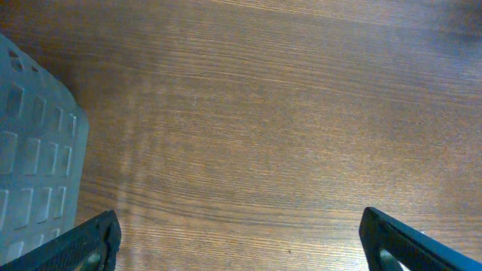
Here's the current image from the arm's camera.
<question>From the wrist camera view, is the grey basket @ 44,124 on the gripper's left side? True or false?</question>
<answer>True.</answer>
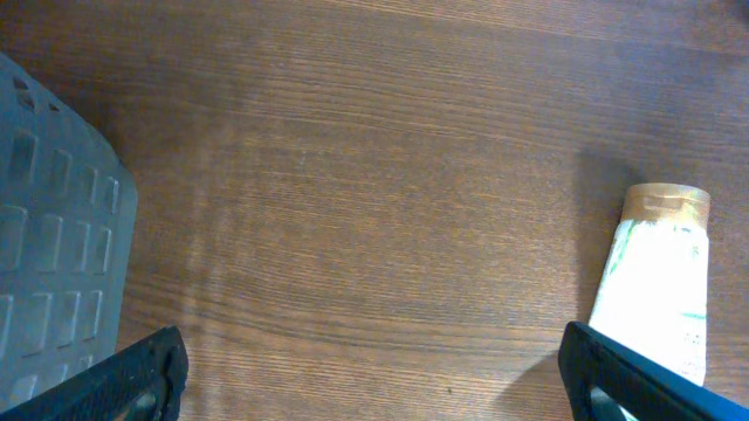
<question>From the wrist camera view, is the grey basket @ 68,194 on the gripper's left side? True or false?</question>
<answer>True.</answer>
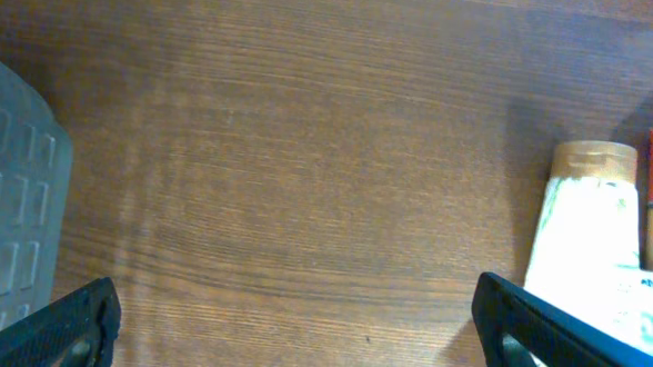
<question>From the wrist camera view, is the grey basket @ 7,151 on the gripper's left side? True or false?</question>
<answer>True.</answer>
